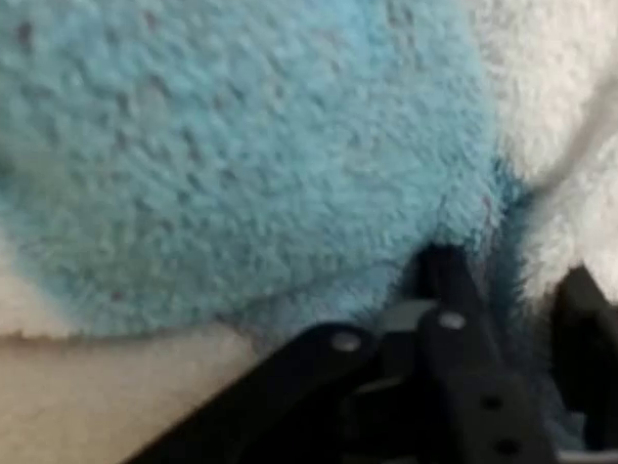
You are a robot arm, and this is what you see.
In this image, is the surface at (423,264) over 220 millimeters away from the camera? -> No
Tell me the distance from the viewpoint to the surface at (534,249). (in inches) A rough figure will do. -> 6 inches
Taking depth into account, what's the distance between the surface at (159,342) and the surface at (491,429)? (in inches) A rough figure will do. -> 3 inches
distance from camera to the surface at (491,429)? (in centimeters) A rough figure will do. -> 9 centimeters
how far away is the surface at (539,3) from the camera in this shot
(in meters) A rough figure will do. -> 0.13 meters
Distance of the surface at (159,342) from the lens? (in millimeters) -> 142 millimeters
